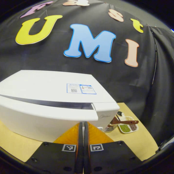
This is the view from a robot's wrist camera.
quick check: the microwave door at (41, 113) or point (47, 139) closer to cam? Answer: microwave door at (41, 113)
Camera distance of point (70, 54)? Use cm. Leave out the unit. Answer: 46.7
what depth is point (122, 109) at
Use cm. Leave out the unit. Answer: 58.1
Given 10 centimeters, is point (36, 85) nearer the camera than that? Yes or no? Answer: No
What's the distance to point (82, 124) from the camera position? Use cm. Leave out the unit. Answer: 13.4
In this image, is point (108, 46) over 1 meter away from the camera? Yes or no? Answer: No
